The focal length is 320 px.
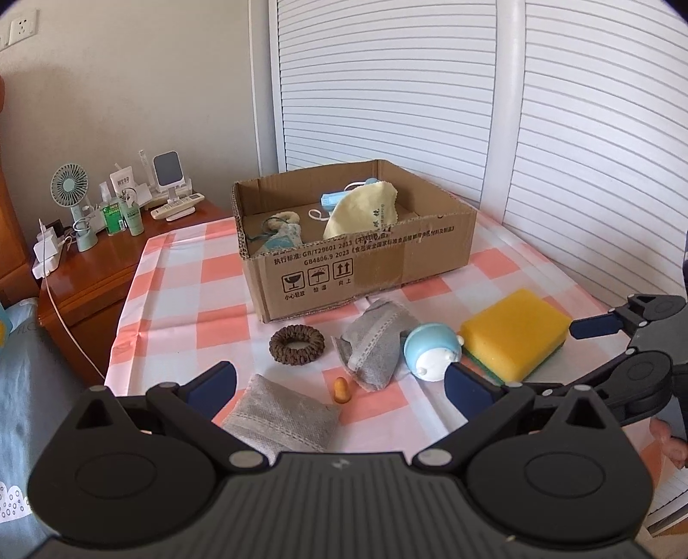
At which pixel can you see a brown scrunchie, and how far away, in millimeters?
(297, 345), 285 millimeters

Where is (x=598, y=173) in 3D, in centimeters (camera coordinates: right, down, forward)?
(38.1, -17.1, 33.9)

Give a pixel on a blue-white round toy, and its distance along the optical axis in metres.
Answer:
(432, 351), 0.229 metres

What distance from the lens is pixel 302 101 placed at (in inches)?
32.51

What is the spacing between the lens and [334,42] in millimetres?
634

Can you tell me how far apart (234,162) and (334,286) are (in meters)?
0.859

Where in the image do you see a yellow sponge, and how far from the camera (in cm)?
[516, 333], 24.7 cm

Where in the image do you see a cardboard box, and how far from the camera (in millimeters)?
(366,267), 312 millimeters

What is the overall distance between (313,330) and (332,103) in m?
0.697

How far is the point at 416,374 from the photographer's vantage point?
24.0 centimetres

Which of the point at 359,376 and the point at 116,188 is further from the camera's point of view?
the point at 116,188

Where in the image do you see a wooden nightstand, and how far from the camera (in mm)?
(107, 257), 539 mm

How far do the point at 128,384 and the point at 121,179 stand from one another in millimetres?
513

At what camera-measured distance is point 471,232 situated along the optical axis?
34.0 centimetres

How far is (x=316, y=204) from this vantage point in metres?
0.510

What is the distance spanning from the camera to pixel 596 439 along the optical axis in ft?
0.159

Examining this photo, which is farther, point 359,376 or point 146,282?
point 146,282

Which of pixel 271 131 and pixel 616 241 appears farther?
pixel 271 131

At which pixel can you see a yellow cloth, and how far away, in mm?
(366,211), 392 mm

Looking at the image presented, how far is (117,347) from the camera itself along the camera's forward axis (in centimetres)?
28.2

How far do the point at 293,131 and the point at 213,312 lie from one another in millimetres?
793

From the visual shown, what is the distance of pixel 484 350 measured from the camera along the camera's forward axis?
9.61 inches

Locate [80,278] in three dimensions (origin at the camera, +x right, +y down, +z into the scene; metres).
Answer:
(-0.523, -0.019, 0.486)
